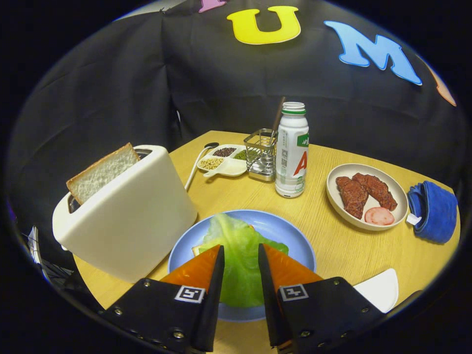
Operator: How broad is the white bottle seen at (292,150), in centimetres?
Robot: 5.3
